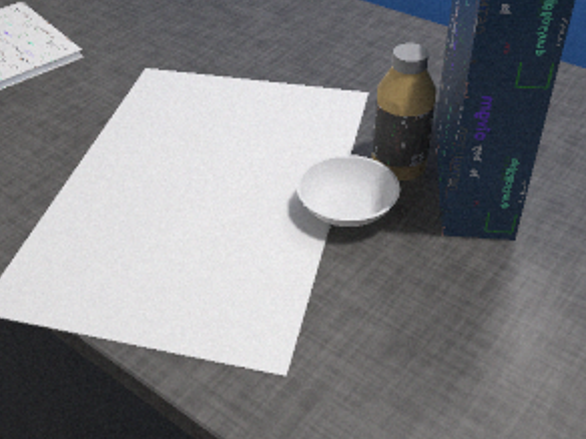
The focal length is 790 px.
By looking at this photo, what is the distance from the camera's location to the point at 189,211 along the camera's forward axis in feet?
2.325

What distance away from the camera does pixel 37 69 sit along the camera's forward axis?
88.5 cm

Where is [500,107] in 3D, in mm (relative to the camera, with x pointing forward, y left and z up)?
(594, -153, 84)

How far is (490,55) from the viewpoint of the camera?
0.565 metres

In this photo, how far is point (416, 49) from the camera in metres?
0.683

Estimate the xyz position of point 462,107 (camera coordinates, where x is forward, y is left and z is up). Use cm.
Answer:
(59.8, -12.6, 8.5)

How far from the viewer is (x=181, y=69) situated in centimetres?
89.3

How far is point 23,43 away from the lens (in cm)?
92.2

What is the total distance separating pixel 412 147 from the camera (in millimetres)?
717

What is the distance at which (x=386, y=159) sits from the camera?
2.401 feet
